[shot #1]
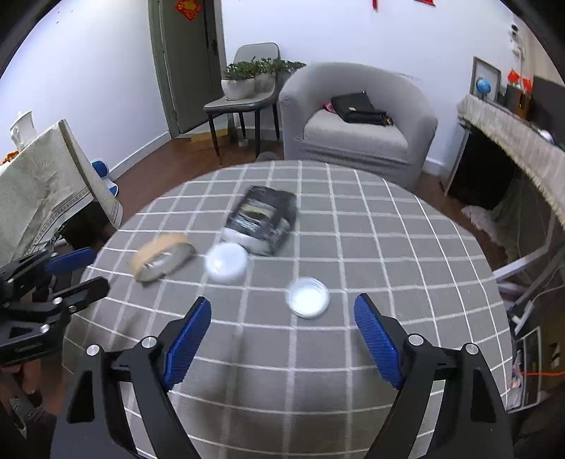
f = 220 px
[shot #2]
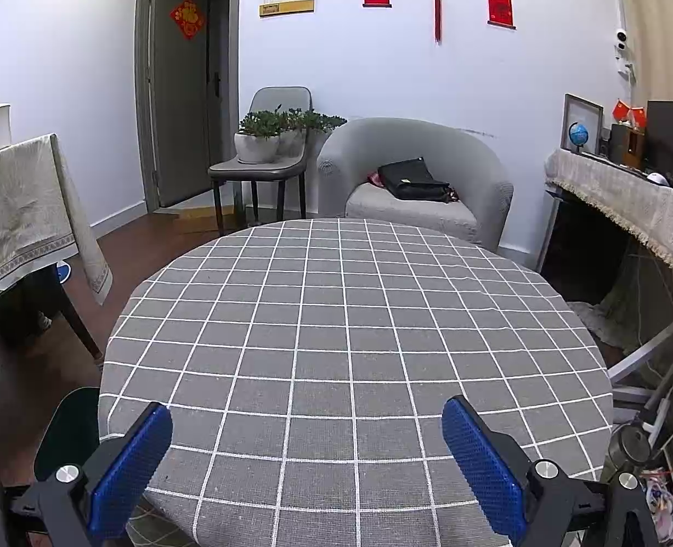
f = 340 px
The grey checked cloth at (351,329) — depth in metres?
approx. 0.279 m
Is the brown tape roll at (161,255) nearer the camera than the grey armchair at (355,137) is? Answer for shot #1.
yes
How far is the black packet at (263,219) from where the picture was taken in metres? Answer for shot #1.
approx. 0.196 m
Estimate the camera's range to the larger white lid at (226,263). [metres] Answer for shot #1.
approx. 0.182 m
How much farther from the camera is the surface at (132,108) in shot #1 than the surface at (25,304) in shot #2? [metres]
0.494 m
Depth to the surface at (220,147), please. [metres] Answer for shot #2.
approx. 2.833 m
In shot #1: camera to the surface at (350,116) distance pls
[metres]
approx. 0.900 m
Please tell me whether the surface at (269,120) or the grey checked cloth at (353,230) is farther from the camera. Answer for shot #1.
the surface at (269,120)
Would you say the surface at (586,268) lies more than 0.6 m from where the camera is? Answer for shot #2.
yes
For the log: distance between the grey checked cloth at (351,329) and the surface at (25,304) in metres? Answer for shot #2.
approx. 1.360 m
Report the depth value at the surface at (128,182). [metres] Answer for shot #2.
approx. 2.021 m
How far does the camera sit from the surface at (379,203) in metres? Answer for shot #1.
approx. 0.246 m
